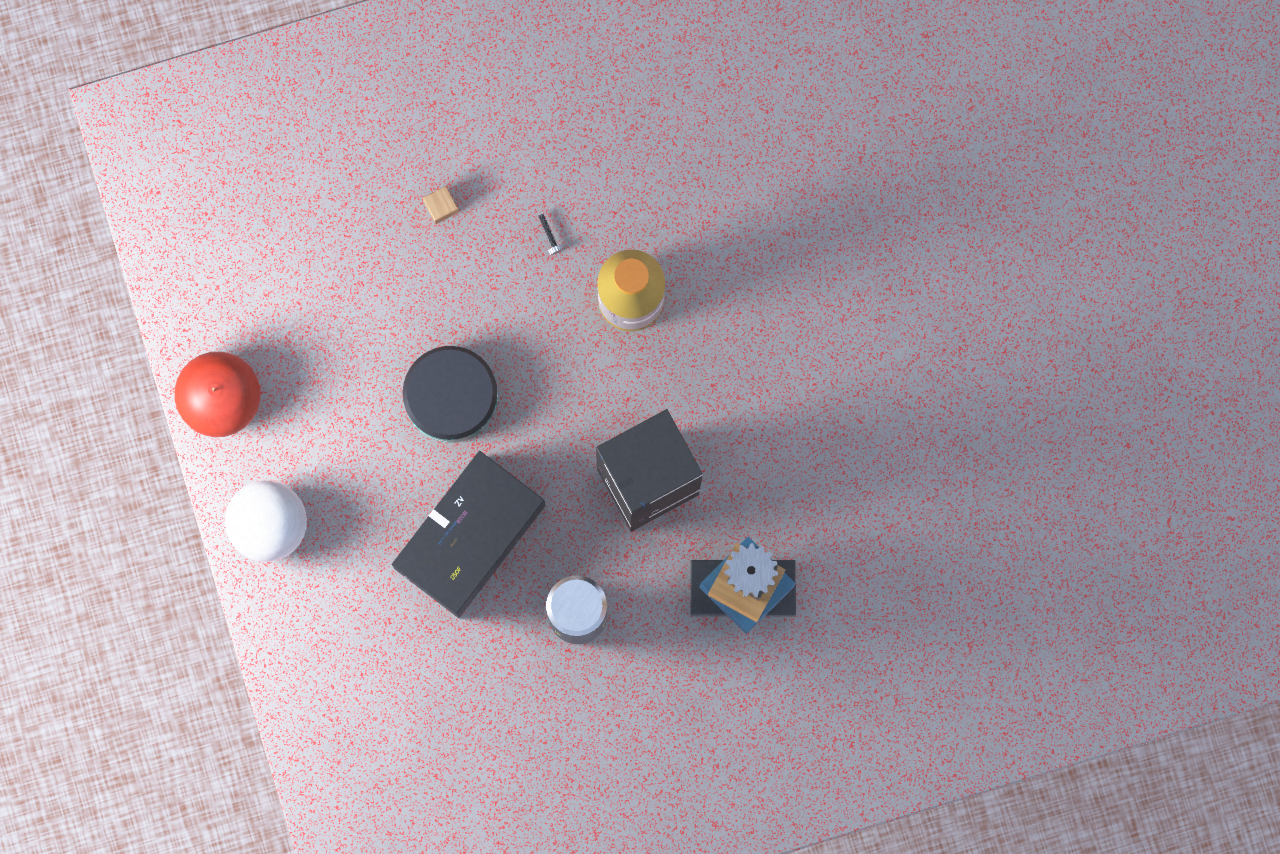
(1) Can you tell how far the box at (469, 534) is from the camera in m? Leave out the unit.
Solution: 4.24
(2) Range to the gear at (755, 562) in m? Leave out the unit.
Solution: 4.12
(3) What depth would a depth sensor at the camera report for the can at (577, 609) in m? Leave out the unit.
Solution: 4.17
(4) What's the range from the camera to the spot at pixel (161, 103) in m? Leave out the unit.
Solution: 4.35
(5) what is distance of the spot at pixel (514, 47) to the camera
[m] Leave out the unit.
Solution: 4.35
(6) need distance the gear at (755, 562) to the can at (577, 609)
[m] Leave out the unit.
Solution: 0.17
